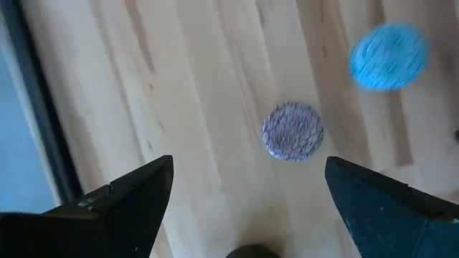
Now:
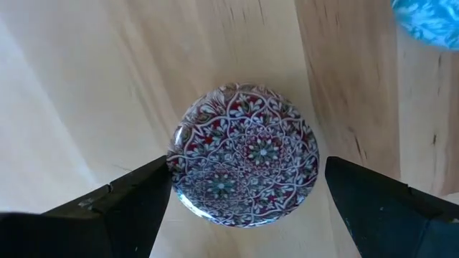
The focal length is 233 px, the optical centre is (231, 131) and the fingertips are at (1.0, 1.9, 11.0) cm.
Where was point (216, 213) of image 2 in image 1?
[281, 151]
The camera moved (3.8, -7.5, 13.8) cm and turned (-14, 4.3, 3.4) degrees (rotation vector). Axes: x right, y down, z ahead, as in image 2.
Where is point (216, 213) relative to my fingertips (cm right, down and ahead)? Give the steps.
In image 1: (281, 151)
Lens distortion: small
Corrected for the turn = (281, 151) rotated by (14, -4.3, -3.4) degrees = (263, 91)
Disparity in y = 91 - 213 = -122 px
Pixels from centre = 91 - 131 = -40 px
Depth = (focal length · move down - pixels from centre · move ahead) / disparity = (233 · (-7.5) - (-40) · 13.8) / (-122) = (-1747.5 - (-552)) / (-122) = -1195.5 / (-122) = 9.8 cm
Right of the camera = (x - centre x) · depth / focal length = (216 - 231) · 9.8 / 233 = -0.6 cm
Down from the camera = (y - centre y) · depth / focal length = (213 - 131) · 9.8 / 233 = 3.4 cm
From the fingertips = (right, down, depth) - fingertips = (-0.6, 3.4, 9.8) - (1.0, 1.9, 11.0) = (-1.6, 1.5, -1.2) cm
If I closed now, would that point be between the fingertips? maybe
